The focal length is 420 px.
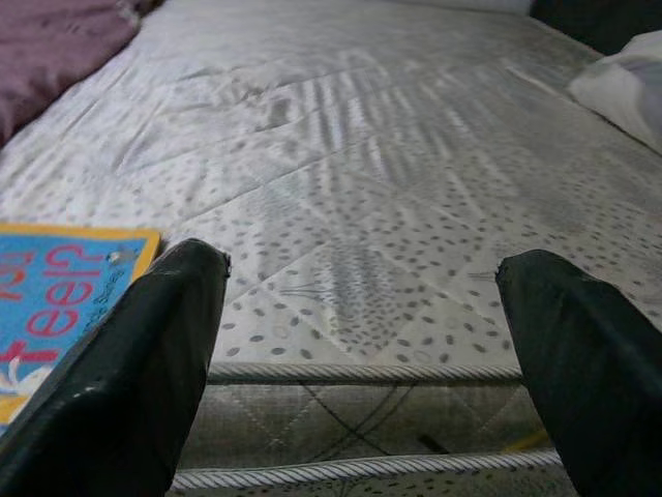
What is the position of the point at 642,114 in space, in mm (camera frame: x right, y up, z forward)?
(483, 201, 654)

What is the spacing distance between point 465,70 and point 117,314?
0.917 metres

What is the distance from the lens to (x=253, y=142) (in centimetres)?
49.9

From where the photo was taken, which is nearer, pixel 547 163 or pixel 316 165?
pixel 316 165

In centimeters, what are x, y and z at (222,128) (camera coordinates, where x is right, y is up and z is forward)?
(-13.6, 14.1, 51.6)

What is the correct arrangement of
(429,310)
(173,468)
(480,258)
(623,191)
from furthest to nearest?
(623,191) > (480,258) > (429,310) > (173,468)

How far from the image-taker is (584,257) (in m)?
0.402

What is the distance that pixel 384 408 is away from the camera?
27.2cm

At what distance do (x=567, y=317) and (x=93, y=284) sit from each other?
304 millimetres

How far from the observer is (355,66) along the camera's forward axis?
77.6cm

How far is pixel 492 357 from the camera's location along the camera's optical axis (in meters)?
0.295

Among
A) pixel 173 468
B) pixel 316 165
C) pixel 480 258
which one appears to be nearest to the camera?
pixel 173 468

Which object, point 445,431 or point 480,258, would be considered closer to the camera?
point 445,431

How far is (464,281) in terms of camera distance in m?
0.352

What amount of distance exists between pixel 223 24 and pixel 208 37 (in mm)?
117

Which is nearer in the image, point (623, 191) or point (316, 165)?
point (316, 165)

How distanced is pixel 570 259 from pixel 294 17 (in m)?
0.905

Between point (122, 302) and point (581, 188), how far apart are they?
56.5cm

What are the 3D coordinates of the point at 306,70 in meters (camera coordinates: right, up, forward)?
(-0.046, 0.297, 0.721)

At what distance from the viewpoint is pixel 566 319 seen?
0.245ft

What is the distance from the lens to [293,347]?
282 millimetres

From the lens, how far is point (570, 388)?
74 mm

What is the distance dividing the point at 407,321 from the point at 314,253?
97 mm
